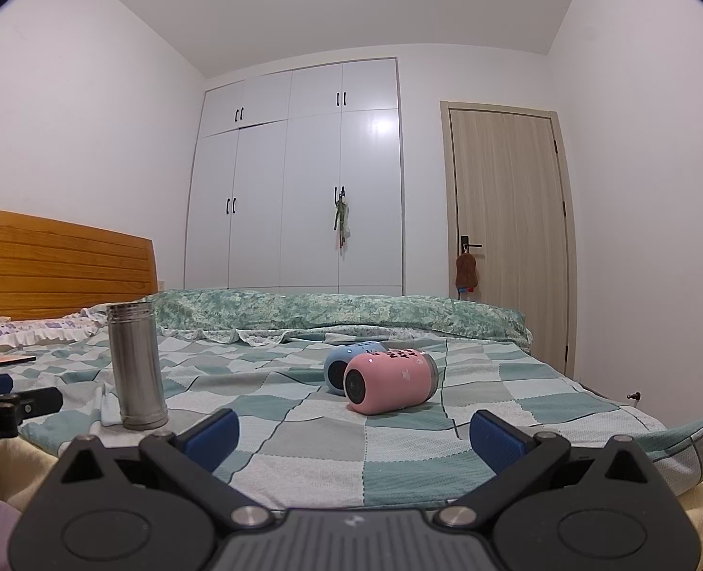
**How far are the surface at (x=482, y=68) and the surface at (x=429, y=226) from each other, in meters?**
1.512 m

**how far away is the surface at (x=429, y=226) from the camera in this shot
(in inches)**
93.9 in

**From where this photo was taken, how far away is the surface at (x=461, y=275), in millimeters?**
2285 mm

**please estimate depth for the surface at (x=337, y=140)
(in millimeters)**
2549 mm

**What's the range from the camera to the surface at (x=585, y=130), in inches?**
75.6 in

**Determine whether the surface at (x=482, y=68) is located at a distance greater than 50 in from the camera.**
yes

